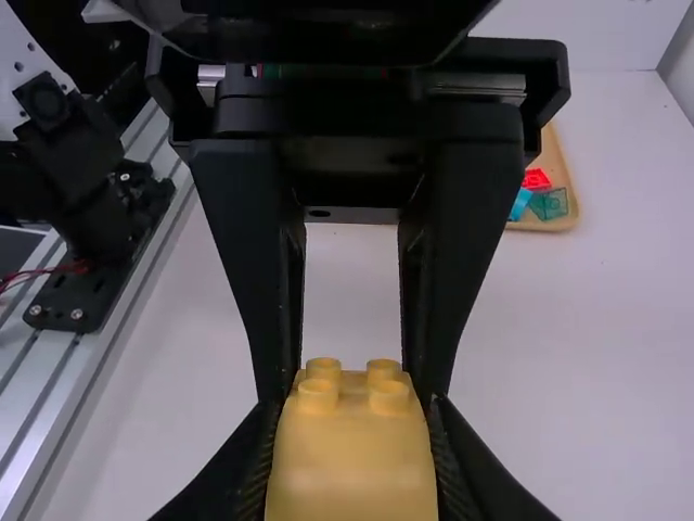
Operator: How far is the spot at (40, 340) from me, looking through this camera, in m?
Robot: 0.39 m
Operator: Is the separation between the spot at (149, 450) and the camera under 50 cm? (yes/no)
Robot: yes
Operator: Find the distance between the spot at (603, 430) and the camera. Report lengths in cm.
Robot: 35 cm
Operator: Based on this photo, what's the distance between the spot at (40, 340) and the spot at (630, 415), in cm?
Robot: 52 cm
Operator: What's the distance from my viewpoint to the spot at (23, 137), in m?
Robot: 0.29 m
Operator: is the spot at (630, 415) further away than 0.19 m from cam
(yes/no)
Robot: yes
